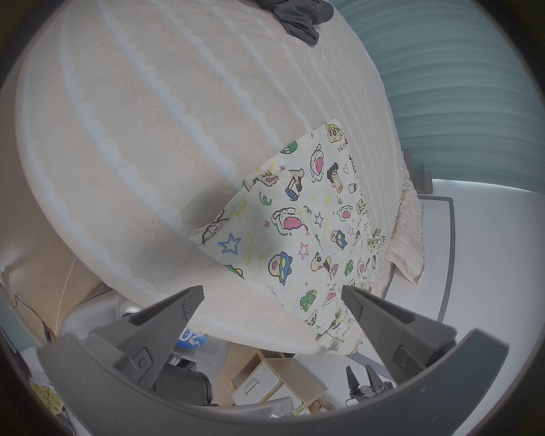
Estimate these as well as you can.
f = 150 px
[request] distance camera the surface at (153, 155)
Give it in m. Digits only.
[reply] 0.108
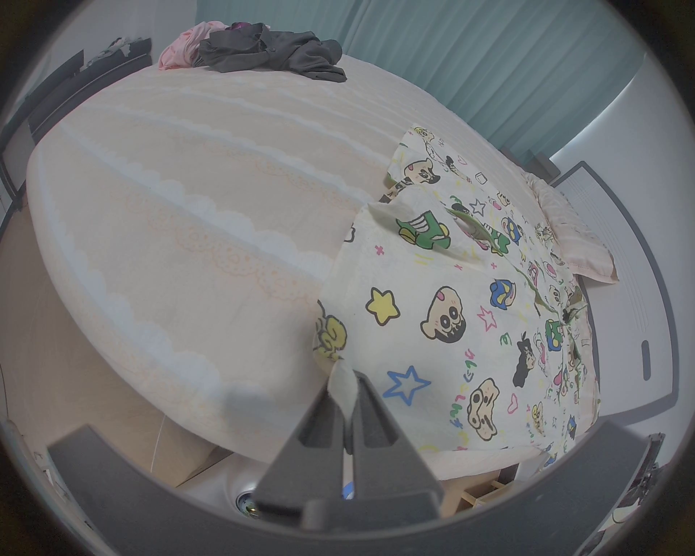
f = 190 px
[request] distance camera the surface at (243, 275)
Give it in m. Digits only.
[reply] 0.090
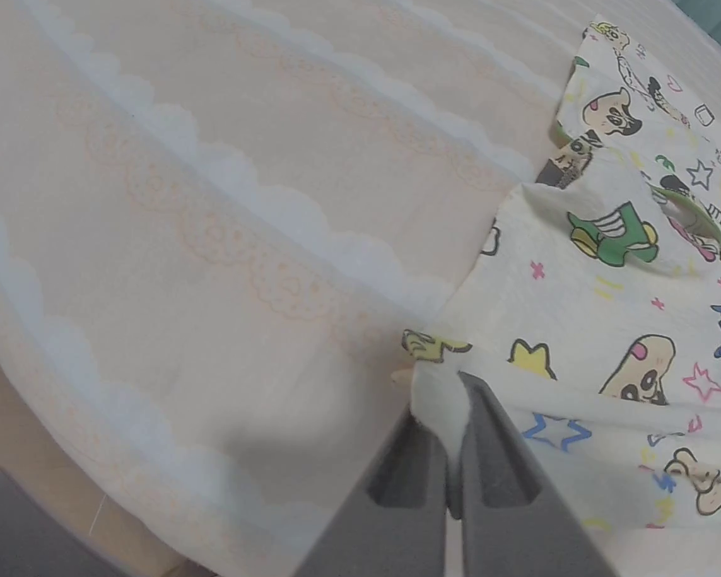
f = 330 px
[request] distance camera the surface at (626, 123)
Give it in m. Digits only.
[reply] 0.146
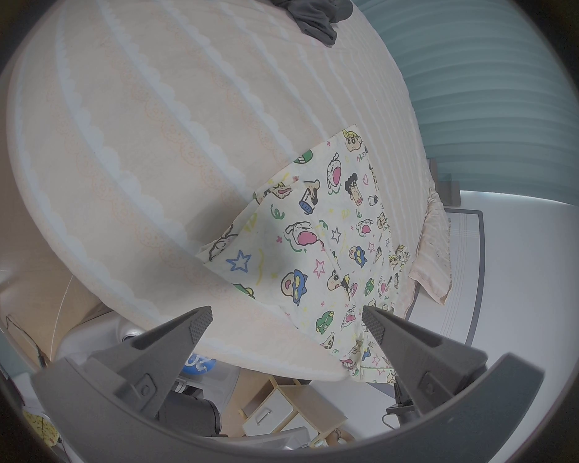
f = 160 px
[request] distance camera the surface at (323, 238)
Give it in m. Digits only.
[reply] 0.226
